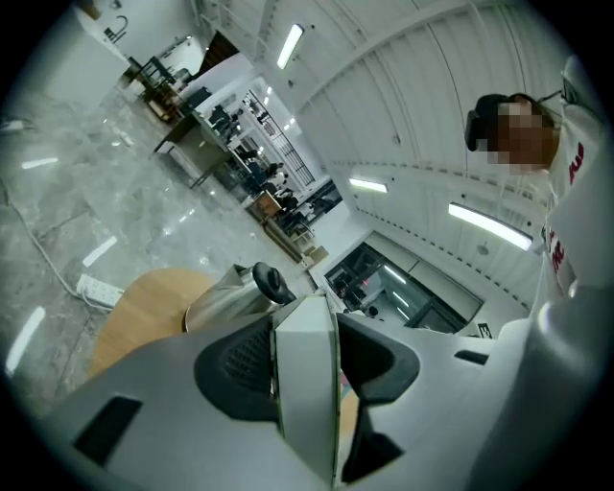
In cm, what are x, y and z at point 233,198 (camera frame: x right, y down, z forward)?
(-177.9, -108.3, 341.5)

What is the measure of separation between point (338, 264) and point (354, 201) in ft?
7.295

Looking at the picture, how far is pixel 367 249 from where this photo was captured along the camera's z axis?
13.658ft

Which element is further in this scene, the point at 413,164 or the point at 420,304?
the point at 420,304

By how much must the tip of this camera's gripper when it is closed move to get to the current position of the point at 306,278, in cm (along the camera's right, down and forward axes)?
(8.4, 104.1, 392.8)

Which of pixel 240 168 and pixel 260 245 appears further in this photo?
pixel 240 168

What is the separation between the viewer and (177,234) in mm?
971

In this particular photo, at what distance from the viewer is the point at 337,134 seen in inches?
115.06

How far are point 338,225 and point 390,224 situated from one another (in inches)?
73.58

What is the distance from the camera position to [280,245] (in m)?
4.175

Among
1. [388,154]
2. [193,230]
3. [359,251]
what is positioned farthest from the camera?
[359,251]

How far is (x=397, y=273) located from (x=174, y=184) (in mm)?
4615

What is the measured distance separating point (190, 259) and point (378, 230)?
4401mm

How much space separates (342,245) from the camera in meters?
4.506

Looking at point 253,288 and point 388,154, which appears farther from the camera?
point 388,154

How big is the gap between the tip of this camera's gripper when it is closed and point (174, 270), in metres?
0.426

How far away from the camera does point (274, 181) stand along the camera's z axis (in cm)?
484.4

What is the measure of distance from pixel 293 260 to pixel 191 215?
330.9 centimetres

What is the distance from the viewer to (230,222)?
2227 mm

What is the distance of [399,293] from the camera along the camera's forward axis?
294.3cm

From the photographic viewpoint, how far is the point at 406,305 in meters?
2.695

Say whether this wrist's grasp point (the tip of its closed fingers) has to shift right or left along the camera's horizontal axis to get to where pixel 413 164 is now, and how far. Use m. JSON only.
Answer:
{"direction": "right", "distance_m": 1.805}

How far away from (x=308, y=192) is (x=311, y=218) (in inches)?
43.19

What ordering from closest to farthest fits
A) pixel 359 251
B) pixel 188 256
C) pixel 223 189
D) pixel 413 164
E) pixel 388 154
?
pixel 188 256
pixel 413 164
pixel 388 154
pixel 223 189
pixel 359 251

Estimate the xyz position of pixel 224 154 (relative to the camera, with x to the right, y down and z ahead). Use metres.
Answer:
(-1.080, -1.169, 1.662)

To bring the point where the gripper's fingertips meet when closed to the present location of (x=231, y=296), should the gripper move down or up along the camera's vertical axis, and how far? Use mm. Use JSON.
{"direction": "down", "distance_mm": 49}

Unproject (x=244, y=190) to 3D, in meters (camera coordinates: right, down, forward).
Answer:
(-1.629, -1.382, 3.716)
